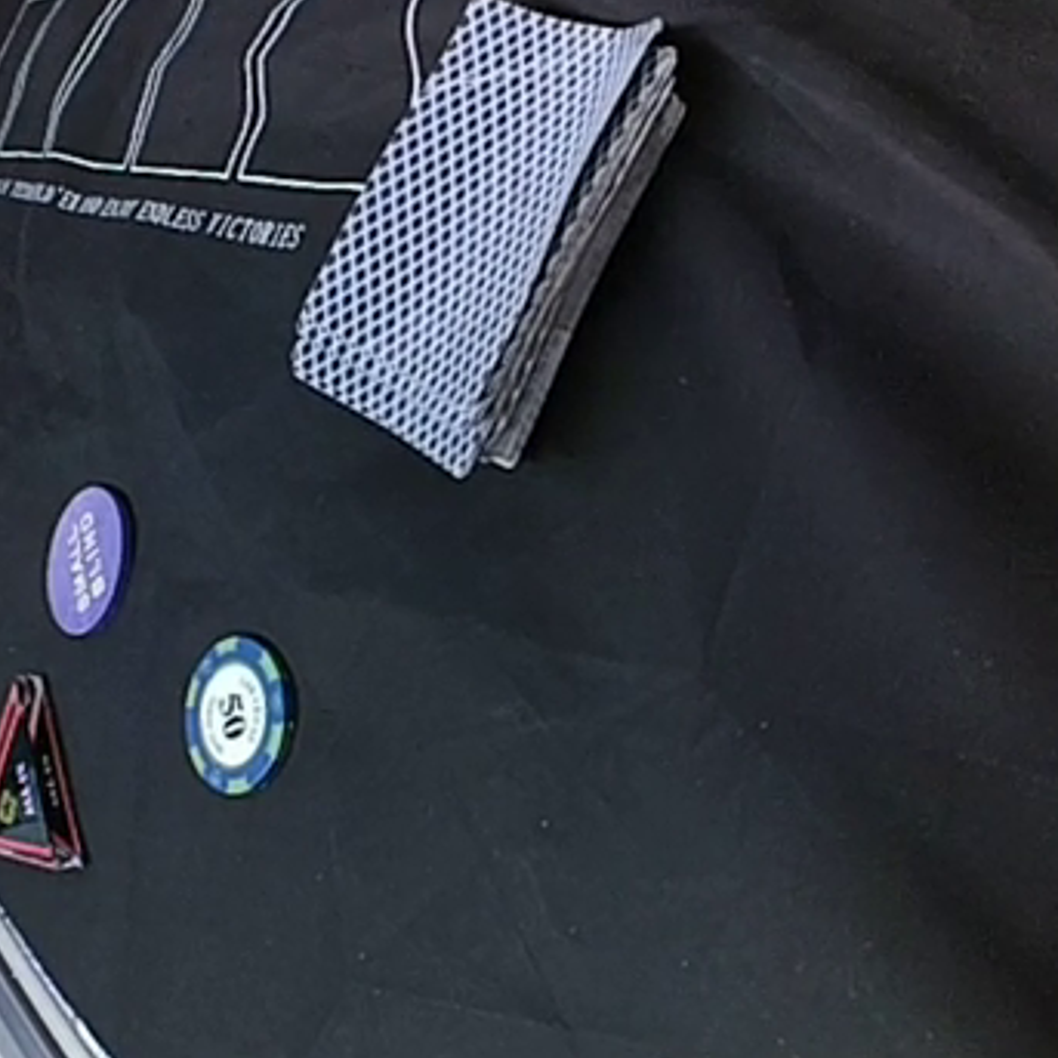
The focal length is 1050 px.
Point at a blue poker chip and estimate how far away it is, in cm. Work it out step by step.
Location: (242, 686)
Edges: (231, 636), (245, 793)
Size in the image = sqrt((245 - 231)^2 + (793 - 636)^2) = 158 px
Physical size: about 4.0 cm
Depth = focal length * physical size / size in the image = 1050 * 4.0 / 158 = 26.6 cm
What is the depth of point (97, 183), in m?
0.36
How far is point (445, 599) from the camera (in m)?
0.22
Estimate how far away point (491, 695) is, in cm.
21.1
